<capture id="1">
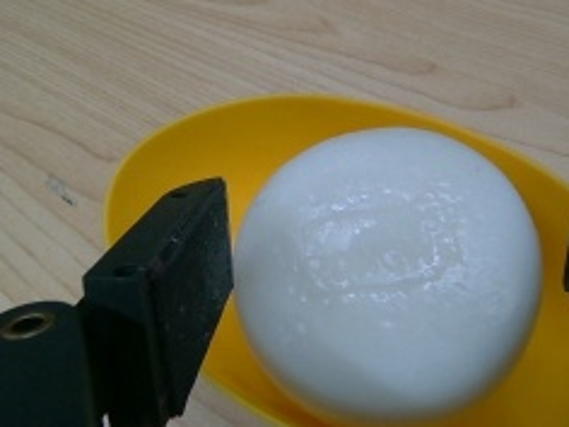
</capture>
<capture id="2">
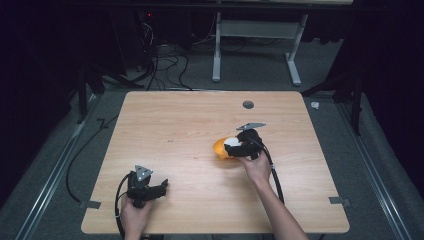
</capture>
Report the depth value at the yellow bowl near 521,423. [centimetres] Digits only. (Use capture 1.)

10.3

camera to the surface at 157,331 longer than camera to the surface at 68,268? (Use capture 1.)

No.

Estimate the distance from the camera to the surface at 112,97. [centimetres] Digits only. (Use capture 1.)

22.2

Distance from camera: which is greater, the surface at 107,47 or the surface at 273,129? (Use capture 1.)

surface at 107,47

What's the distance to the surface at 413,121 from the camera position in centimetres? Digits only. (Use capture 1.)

13.0

